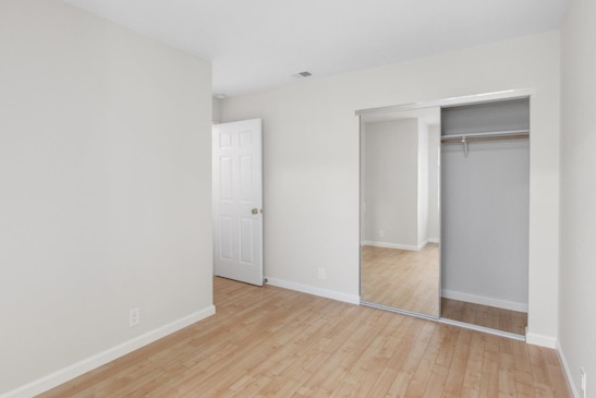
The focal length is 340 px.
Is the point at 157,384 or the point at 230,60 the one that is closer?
the point at 157,384

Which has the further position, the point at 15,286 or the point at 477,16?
the point at 477,16

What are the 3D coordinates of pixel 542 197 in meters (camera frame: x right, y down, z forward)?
(2.00, -0.01, 2.78)

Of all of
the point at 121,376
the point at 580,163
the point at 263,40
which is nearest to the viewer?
the point at 580,163

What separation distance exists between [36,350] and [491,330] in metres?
3.53

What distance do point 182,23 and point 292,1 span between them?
895mm

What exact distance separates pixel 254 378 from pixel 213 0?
259 centimetres

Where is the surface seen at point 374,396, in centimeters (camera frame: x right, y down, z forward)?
(49, 126, 215)

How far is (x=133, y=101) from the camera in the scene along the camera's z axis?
2.71 m

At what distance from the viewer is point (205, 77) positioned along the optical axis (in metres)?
3.34

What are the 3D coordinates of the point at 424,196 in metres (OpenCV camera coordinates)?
(1.28, -0.02, 3.43)

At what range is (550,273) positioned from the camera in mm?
2766

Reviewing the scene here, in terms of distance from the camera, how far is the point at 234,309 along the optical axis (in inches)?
141

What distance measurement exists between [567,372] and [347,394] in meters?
1.52

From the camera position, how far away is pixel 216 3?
7.61 ft

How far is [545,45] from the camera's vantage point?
9.06 feet

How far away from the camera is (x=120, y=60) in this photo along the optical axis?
2.62 metres

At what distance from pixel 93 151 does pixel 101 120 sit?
24 centimetres

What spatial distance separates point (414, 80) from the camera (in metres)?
3.37

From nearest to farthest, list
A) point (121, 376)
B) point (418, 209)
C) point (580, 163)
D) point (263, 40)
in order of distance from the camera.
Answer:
point (580, 163), point (121, 376), point (263, 40), point (418, 209)

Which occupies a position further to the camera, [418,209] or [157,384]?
[418,209]

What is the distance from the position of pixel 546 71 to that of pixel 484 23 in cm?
67

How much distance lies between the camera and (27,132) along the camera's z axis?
2.11 meters
